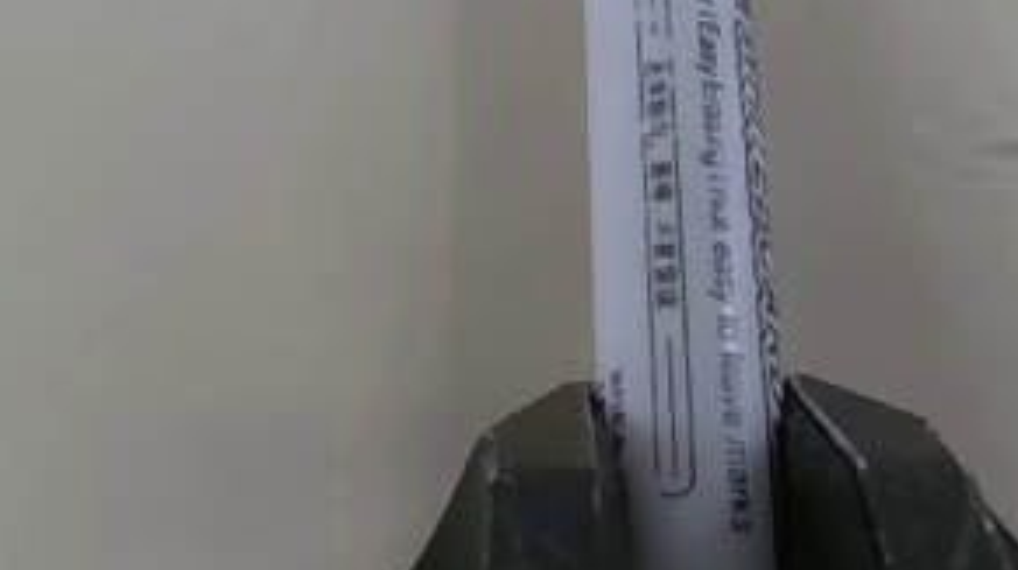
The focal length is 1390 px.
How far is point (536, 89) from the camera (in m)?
0.12
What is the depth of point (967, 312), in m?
0.11
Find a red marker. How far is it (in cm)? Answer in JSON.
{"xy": [690, 253], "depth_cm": 9.7}
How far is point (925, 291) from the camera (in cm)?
10.9
